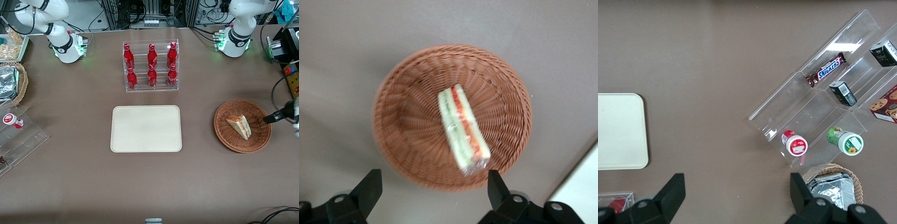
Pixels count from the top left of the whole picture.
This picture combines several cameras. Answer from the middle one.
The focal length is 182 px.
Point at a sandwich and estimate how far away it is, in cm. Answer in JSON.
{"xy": [463, 132], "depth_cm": 28.9}
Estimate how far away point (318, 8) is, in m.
0.316
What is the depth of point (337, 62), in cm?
34.7
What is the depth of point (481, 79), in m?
0.347
